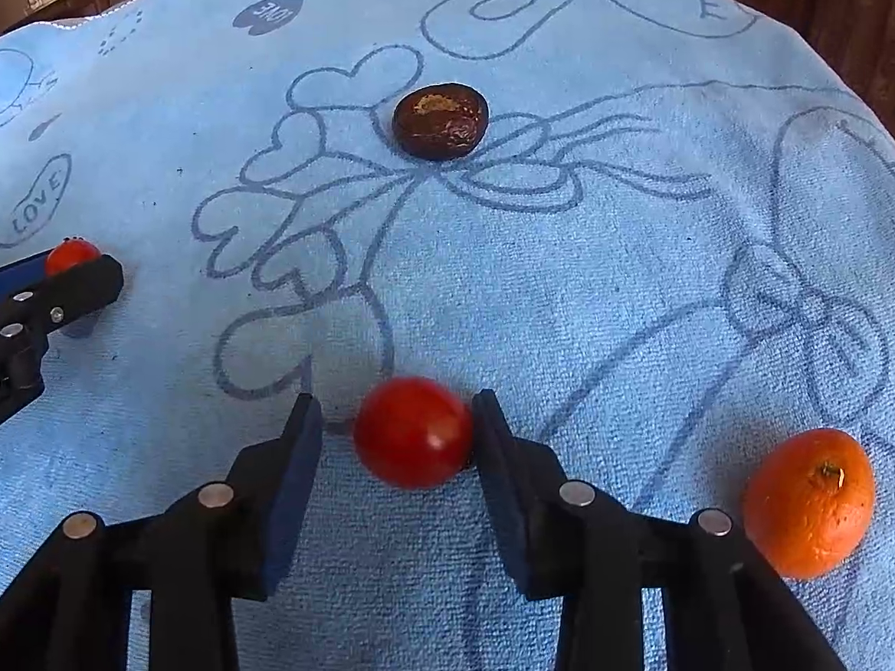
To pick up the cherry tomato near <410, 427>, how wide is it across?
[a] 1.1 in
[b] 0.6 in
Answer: a
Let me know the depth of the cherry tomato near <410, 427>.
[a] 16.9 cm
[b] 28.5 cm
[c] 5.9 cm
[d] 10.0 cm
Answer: d
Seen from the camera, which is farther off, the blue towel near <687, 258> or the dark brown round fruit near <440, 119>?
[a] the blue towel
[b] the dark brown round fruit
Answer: b
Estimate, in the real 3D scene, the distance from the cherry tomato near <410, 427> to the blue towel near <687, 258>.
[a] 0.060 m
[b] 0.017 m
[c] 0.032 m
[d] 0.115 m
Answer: d
